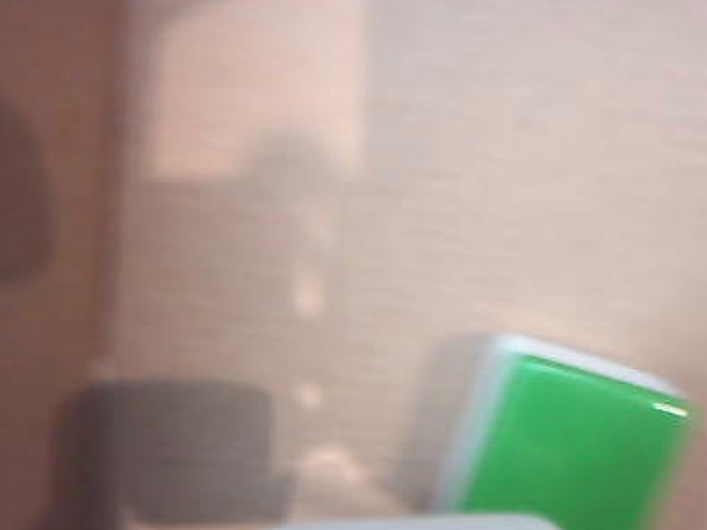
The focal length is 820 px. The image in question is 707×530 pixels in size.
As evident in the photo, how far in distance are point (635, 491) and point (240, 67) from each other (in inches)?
3.88

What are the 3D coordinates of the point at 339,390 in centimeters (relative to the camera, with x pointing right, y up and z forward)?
(-0.3, -2.4, 15.4)

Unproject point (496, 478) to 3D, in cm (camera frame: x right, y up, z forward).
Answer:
(2.3, -3.5, 13.0)

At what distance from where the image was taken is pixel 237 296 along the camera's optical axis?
153 millimetres

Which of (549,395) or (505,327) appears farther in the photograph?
(505,327)

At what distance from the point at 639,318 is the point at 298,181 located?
0.224ft

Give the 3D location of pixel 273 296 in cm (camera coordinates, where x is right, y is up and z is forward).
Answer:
(-1.5, -0.6, 15.2)

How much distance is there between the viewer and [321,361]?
15.4 cm

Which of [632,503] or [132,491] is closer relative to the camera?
[632,503]

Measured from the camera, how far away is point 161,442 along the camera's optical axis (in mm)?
157

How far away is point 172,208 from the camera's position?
0.495 ft

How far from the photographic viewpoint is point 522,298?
15.1 cm

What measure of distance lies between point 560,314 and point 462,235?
0.078ft

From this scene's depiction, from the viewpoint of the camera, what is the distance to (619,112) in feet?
0.481

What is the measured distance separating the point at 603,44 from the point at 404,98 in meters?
0.036

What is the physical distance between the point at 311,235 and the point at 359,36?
0.036 metres

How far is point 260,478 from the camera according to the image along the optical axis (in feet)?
0.515

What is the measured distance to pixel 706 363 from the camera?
150mm

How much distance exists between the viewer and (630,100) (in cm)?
14.6

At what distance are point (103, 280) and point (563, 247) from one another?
0.084m

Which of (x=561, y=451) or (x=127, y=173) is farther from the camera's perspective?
(x=127, y=173)
